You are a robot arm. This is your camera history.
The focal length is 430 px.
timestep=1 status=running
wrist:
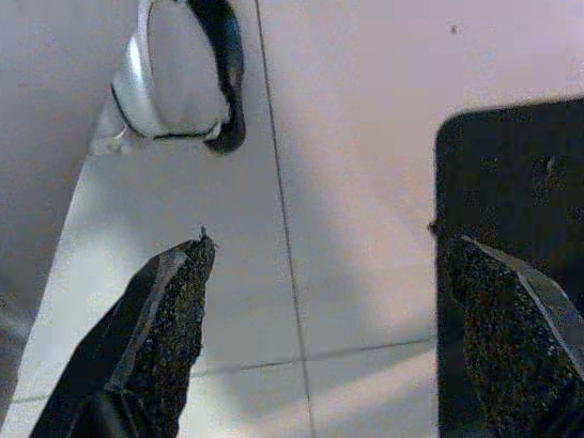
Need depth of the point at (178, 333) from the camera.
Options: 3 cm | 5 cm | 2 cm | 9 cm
9 cm
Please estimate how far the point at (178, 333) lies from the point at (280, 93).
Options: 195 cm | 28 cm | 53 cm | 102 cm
53 cm
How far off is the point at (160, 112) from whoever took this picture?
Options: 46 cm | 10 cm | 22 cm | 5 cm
22 cm
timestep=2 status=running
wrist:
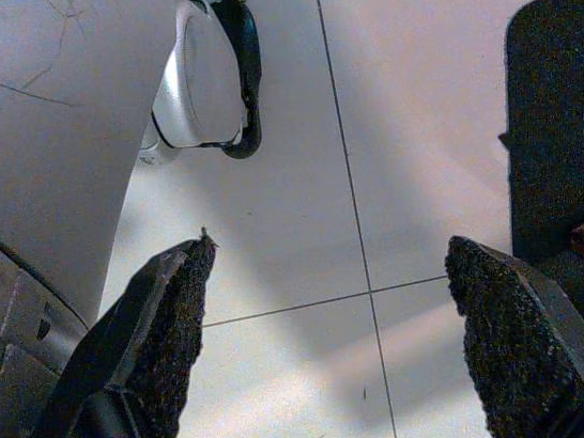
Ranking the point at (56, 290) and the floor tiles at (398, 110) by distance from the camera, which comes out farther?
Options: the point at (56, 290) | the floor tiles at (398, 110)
the floor tiles at (398, 110)
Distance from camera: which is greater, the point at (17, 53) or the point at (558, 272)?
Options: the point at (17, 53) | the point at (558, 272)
the point at (558, 272)
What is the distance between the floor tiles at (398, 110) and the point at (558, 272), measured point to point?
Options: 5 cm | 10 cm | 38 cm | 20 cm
38 cm
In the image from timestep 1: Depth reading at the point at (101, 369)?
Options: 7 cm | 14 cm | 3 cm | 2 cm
7 cm
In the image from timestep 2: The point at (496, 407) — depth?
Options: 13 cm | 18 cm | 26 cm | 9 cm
9 cm
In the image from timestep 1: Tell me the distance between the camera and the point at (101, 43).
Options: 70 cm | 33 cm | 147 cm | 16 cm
16 cm
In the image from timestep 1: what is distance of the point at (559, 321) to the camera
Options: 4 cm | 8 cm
8 cm
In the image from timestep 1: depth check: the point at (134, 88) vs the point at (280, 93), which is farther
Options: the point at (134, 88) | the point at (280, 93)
the point at (280, 93)
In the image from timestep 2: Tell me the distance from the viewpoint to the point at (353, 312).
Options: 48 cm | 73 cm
73 cm
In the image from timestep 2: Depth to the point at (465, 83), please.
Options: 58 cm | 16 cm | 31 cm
58 cm
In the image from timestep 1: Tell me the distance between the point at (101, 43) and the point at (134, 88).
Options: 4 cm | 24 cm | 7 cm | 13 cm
4 cm
